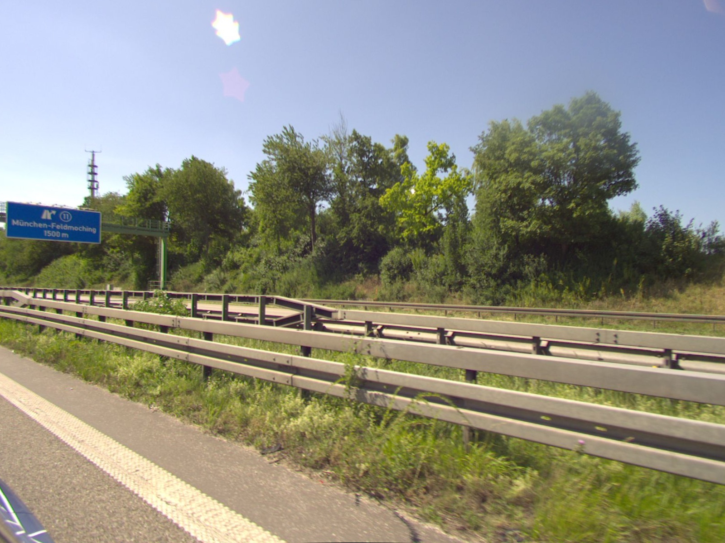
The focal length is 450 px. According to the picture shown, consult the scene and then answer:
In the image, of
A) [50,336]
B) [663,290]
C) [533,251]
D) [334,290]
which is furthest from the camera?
[334,290]

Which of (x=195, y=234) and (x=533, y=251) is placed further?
(x=195, y=234)

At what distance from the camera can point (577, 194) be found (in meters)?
24.7

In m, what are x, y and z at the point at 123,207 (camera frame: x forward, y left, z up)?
(69.30, 36.82, 9.67)

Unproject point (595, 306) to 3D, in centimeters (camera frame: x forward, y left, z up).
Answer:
(2394, -1227, -179)

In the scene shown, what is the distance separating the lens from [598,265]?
26191 mm

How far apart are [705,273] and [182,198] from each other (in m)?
50.6

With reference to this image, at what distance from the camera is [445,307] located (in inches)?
989

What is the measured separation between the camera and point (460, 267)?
97.1ft

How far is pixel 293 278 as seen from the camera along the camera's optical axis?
132ft

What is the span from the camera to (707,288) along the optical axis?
2263 cm

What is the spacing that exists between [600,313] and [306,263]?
27.9m

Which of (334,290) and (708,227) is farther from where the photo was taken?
(334,290)

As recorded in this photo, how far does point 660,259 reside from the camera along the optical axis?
78.8ft

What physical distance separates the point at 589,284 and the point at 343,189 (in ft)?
74.3

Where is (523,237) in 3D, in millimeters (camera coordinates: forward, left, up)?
(27334, -9693, 2010)

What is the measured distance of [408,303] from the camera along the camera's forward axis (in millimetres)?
30882

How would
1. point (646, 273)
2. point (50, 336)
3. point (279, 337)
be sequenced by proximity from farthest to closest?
point (646, 273) → point (279, 337) → point (50, 336)

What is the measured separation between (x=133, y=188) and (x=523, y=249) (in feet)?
209

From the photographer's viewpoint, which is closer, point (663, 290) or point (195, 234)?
point (663, 290)

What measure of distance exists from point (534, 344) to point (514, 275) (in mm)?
23120

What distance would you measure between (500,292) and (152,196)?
50.5 metres

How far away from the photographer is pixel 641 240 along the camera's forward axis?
86.9 feet
